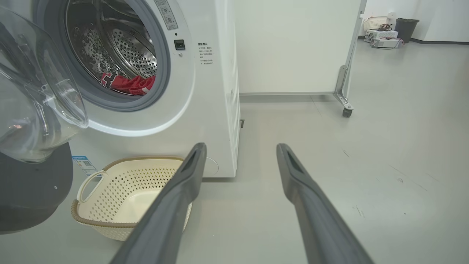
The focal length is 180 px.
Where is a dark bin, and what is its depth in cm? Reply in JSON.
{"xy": [405, 28], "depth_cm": 194.3}
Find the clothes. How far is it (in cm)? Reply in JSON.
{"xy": [131, 83], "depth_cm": 52.5}
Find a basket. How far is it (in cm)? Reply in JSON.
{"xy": [110, 183], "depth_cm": 53.5}
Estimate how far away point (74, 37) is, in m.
0.54
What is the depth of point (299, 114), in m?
0.96
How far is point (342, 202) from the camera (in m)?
0.54
